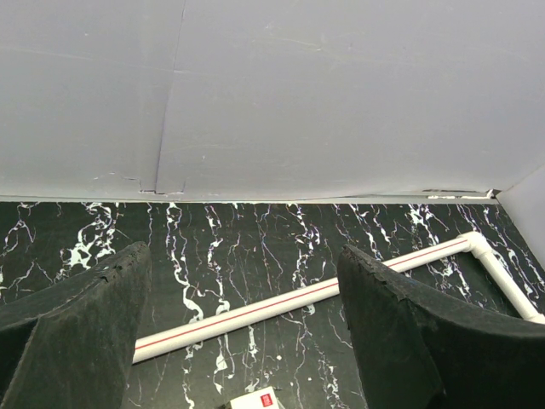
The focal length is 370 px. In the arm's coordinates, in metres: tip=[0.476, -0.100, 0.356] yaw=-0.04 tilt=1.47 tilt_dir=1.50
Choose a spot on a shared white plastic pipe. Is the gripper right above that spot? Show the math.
Shared white plastic pipe: at (153, 345)
Spot straight below the gripper: (165, 383)
Error right in the image ≈ -0.020 m
Error up in the image ≈ 0.039 m
Image right, in the arm's axes = (cos(yaw), sin(yaw)) = (cos(-0.04), sin(-0.04)) = (0.999, -0.040)
Image up, in the arm's axes = (-sin(yaw), cos(yaw)) = (0.040, 0.999)
Move = error right × image right + error up × image up = -0.020 × (0.999, -0.040) + 0.039 × (0.040, 0.999) = (-0.018, 0.040) m
New position = tip + move = (0.476, -0.100) + (-0.018, 0.040) = (0.458, -0.060) m
Distance to move = √((-0.018)² + 0.040²) = 0.044 m
Lined up (within 0.02 m)? 0.044 ≥ 0.02, so no
